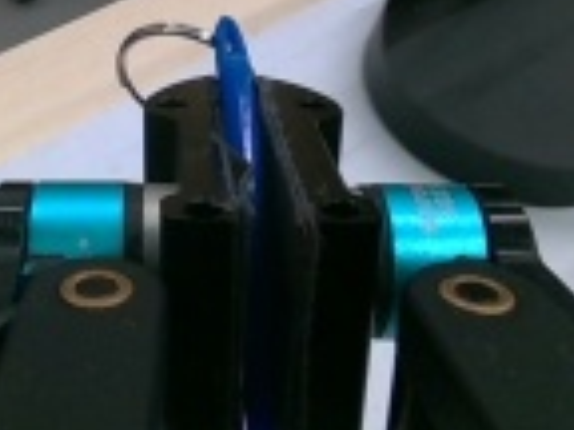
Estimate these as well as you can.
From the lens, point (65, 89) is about 43.8 cm away.
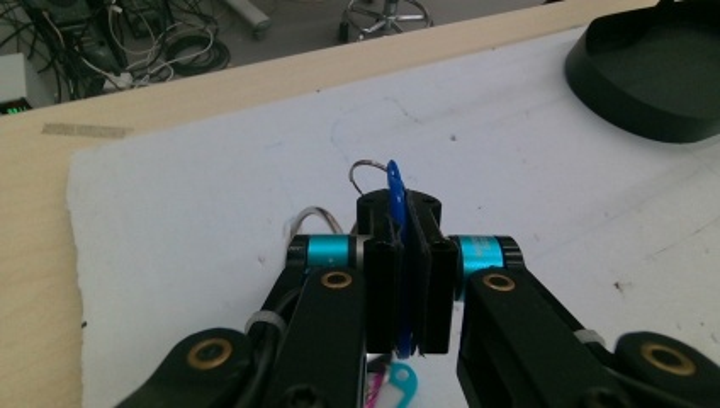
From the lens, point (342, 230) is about 24.6 cm away.
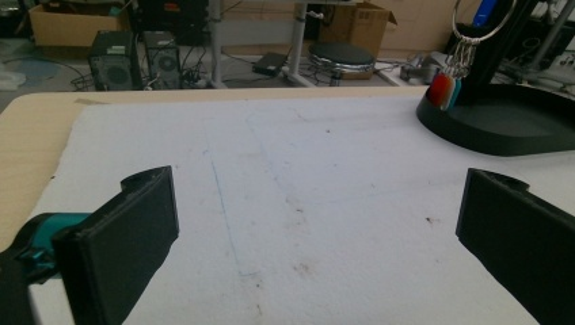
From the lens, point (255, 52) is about 256.6 cm away.
